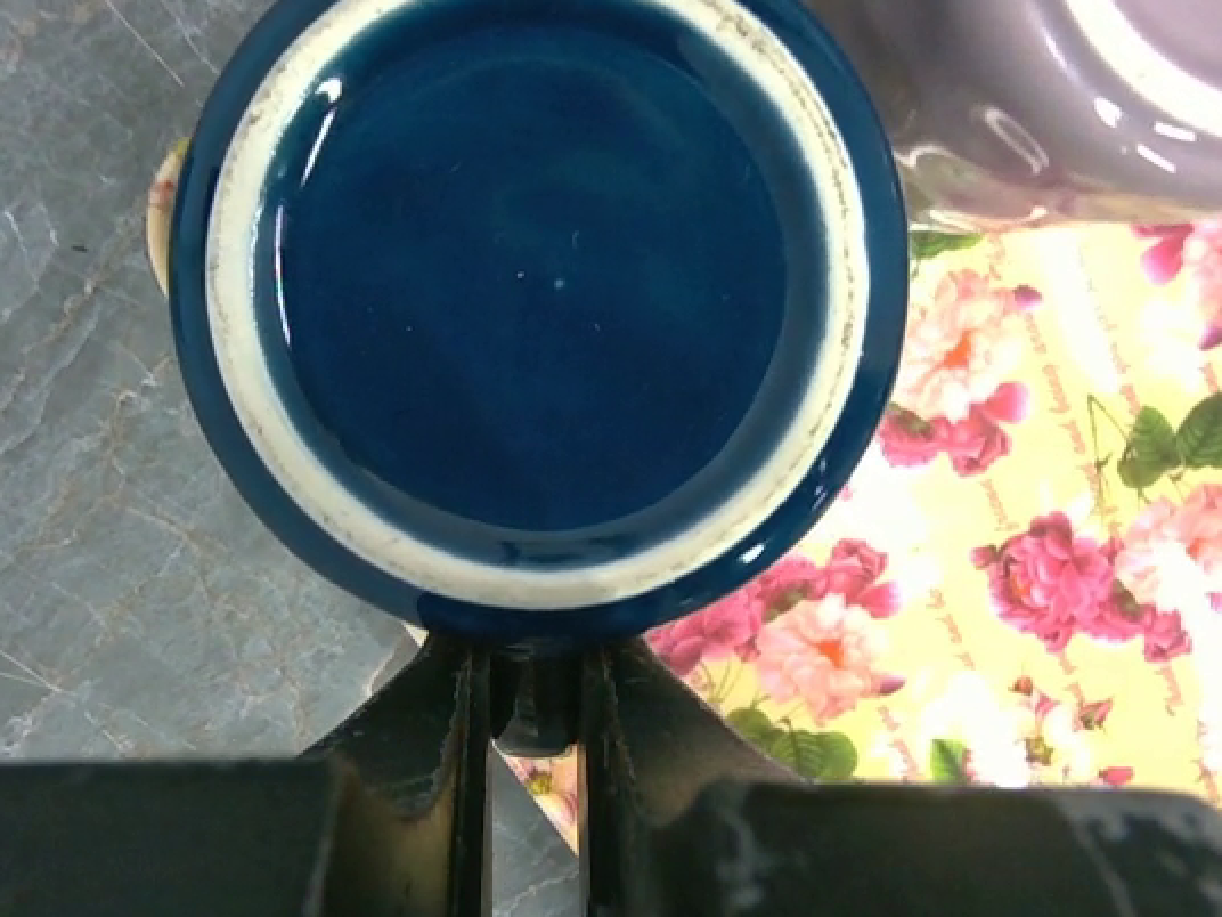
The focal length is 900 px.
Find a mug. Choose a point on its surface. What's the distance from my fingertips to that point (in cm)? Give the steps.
Where the fingertips would meet: pixel (545, 599), depth ≈ 14.9 cm
Mug: pixel (539, 231), depth ≈ 9.4 cm
Ahead = object depth - fingertip depth = 9.4 - 14.9 = -5.5 cm
Right of the fingertips ≈ 0.0 cm
Down from the fingertips ≈ -4.6 cm
Distance = sqrt(ahead^2 + right^2 + down^2) = sqrt((-5.5)^2 + 0.0^2 + (-4.6)^2) = 7.2 cm
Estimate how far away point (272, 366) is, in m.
0.095
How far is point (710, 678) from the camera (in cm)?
20.8
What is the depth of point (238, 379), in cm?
9.4
